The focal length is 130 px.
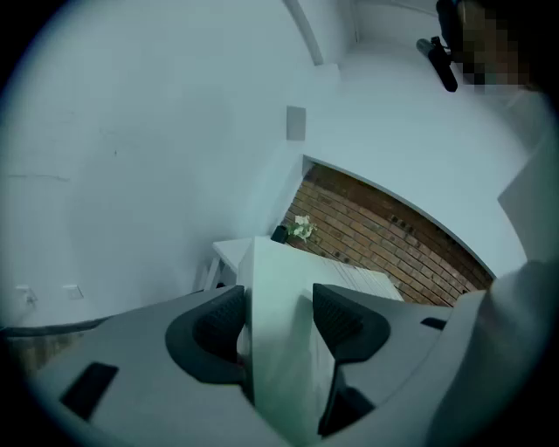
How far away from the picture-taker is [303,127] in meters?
0.771

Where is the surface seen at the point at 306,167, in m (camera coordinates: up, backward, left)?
(0.451, -1.014, -0.219)

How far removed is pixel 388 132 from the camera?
0.576 metres

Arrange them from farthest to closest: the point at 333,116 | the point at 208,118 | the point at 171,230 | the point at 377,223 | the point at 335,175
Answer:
the point at 335,175, the point at 377,223, the point at 333,116, the point at 171,230, the point at 208,118

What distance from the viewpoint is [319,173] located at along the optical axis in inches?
39.78

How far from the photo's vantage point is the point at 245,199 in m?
0.890

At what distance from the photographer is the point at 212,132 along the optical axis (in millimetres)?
498

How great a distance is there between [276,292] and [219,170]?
706 mm

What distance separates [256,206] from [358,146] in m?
0.827

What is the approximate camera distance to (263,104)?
1.958 ft

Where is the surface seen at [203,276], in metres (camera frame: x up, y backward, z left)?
(-0.422, -0.917, 0.588)

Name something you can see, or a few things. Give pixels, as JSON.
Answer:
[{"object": "board", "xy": [275, 280]}]

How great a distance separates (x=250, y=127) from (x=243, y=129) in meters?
0.050

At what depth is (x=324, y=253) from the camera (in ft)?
3.184

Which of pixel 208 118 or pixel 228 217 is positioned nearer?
pixel 208 118

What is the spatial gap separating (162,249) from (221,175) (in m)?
0.517

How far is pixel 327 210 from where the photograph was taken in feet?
3.200

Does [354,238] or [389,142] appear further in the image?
[354,238]
